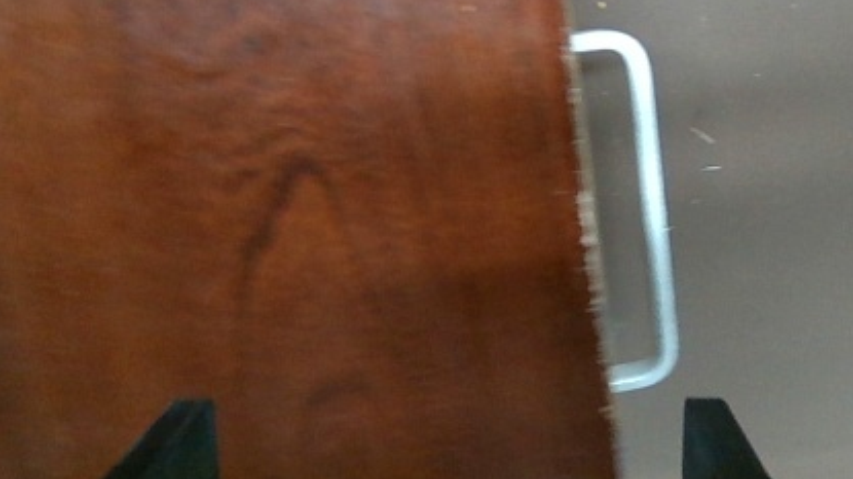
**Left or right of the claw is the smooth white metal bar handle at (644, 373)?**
Right

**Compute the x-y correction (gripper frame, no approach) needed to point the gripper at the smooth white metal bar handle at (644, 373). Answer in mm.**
Right by 108 millimeters, then down by 133 millimeters

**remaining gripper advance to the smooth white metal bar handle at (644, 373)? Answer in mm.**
360 millimeters

